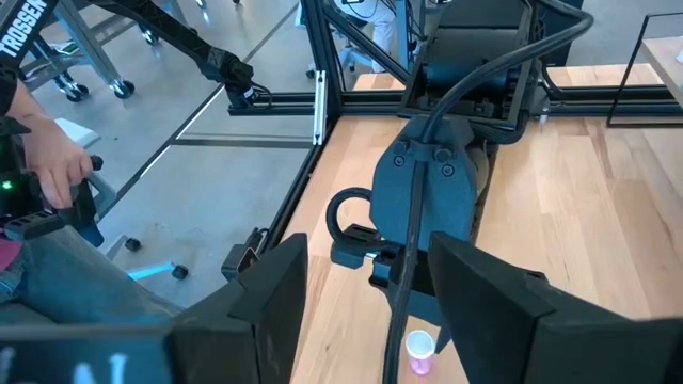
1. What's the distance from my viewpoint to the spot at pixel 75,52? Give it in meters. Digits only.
3.45
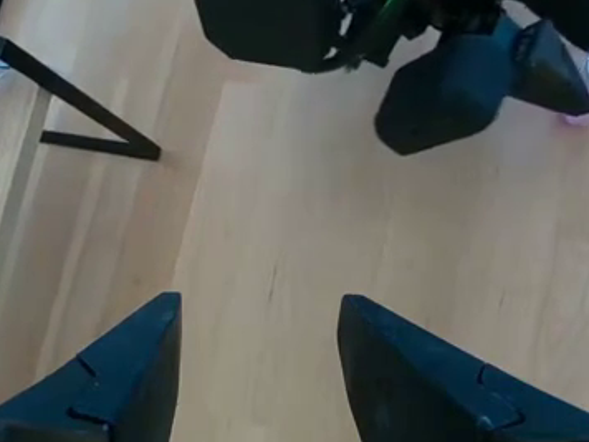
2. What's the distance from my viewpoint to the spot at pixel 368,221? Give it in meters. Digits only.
0.37
